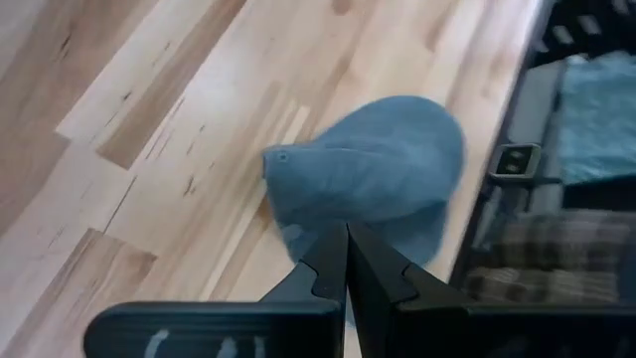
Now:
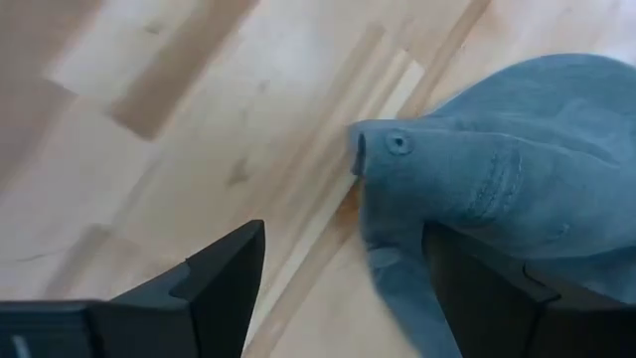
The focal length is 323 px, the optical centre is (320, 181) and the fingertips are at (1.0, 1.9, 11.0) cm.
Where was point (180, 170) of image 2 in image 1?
[149, 187]
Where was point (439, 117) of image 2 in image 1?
[317, 141]
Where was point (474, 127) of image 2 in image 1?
[335, 146]
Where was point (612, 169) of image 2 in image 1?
[404, 163]
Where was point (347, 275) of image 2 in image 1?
[271, 249]
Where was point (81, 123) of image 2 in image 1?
[79, 160]
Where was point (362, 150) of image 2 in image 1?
[264, 163]
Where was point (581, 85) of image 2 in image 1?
[404, 115]
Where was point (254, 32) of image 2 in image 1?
[192, 94]
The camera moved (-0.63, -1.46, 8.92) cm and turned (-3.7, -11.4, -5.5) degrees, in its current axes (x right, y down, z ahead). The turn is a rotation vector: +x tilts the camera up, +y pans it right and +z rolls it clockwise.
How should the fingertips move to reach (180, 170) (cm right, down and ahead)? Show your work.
In image 1: (149, 187)
Lens distortion: small
With the camera's turn undone = (149, 187) rotated by (3.7, 11.4, 5.5) degrees = (225, 154)
Shift in x = 225 - 180 = 45 px
Pixels from centre = 225 - 320 = -95 px
Depth = (focal length * move right - pixels from centre * move ahead) / shift = (323 * (-0.63) - (-95) * 8.92) / 45 = (-203.49 - (-847.4)) / 45 = 643.91 / 45 = 14.3 cm
Right of the camera = (x - centre x) * depth / focal length = (180 - 320) * 14.3 / 323 = -6.2 cm
Down from the camera = (y - centre y) * depth / focal length = (170 - 181) * 14.3 / 323 = -0.5 cm
From the fingertips = (right, down, depth) - fingertips = (-6.2, -0.5, 14.3) - (1.0, 1.9, 11.0) = (-7.2, -2.4, 3.3) cm
Is that point where the fingertips would close? no
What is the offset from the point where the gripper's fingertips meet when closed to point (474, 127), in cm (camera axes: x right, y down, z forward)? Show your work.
In image 1: (335, 146)
Lens distortion: small
With the camera's turn undone = (335, 146) rotated by (3.7, 11.4, 5.5) degrees = (406, 128)
Shift in x = 406 - 474 = -68 px
Pixels from centre = 406 - 320 = 86 px
Depth = (focal length * move right - pixels from centre * move ahead) / shift = (323 * (-0.63) - 86 * 8.92) / (-68) = (-203.49 - 767.12) / (-68) = -970.61 / (-68) = 14.3 cm
Right of the camera = (x - centre x) * depth / focal length = (474 - 320) * 14.3 / 323 = 6.8 cm
Down from the camera = (y - centre y) * depth / focal length = (127 - 181) * 14.3 / 323 = -2.4 cm
From the fingertips = (right, down, depth) - fingertips = (6.8, -2.4, 14.3) - (1.0, 1.9, 11.0) = (5.8, -4.3, 3.3) cm
Is that point where the fingertips would close? no
